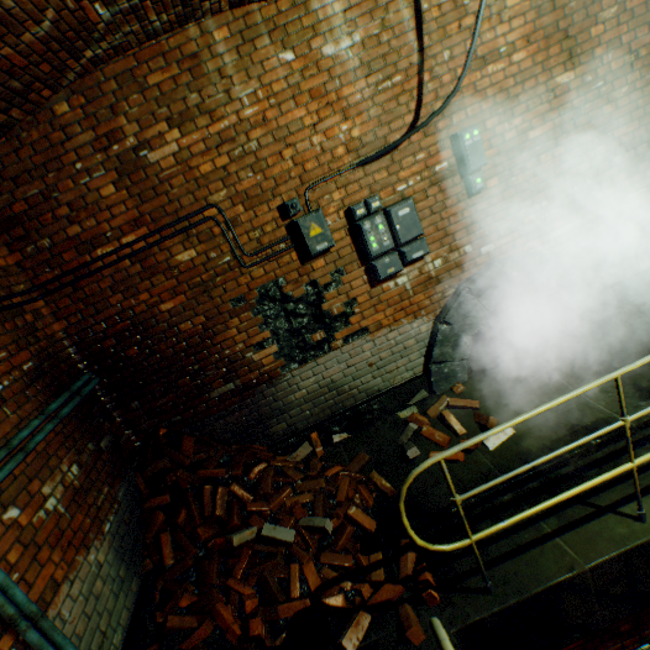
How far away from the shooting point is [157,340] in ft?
13.6

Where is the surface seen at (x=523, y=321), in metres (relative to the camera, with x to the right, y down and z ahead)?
(2.37, -0.02, 4.88)

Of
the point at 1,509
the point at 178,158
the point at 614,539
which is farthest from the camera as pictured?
the point at 178,158

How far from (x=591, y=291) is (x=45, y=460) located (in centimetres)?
574

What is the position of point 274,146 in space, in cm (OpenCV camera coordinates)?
(-50, -171, 395)

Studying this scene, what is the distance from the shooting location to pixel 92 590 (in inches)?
109

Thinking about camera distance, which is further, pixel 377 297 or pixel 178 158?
pixel 377 297

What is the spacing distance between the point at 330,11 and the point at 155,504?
4.97 metres

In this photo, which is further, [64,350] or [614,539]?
[64,350]

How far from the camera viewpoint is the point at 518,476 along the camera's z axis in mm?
3613

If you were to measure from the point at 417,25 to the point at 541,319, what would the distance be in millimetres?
3366

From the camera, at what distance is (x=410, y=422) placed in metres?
4.42

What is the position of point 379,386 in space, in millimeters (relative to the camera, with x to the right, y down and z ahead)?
(650, 751, 4746)

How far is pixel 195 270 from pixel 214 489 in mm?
2309

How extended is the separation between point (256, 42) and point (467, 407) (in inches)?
164

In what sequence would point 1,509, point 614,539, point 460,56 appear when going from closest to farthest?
point 1,509
point 614,539
point 460,56

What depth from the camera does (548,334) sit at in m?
4.89

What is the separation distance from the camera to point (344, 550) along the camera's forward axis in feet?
11.5

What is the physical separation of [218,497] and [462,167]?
13.9ft

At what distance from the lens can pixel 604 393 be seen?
162 inches

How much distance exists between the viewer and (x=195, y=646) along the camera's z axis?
2895 millimetres

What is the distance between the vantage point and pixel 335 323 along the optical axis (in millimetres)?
4464
